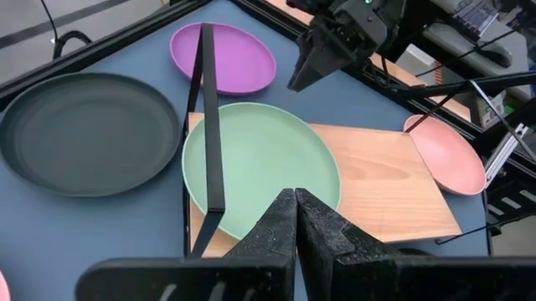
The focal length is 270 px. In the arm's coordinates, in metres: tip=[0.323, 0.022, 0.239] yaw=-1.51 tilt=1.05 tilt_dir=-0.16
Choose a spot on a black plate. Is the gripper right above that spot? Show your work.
Black plate: pixel (90, 126)
Going straight down, the gripper lands: below the picture
Gap right in the picture ≈ -0.178 m
Gap up in the picture ≈ 0.195 m
Picture right, in the arm's axes = (cos(yaw), sin(yaw)) = (cos(-1.51), sin(-1.51)) = (0.061, -0.998)
Picture up, in the arm's axes = (-sin(yaw), cos(yaw)) = (0.998, 0.061)
Move = gap right × picture right + gap up × picture up = -0.178 × (0.061, -0.998) + 0.195 × (0.998, 0.061) = (0.184, 0.190) m
Goal = tip + move = (0.323, 0.022) + (0.184, 0.190) = (0.507, 0.212) m
Length of the move = √(0.184² + 0.190²) = 0.264 m
Lined up (within 0.02 m)? 0.264 ≥ 0.02, so no
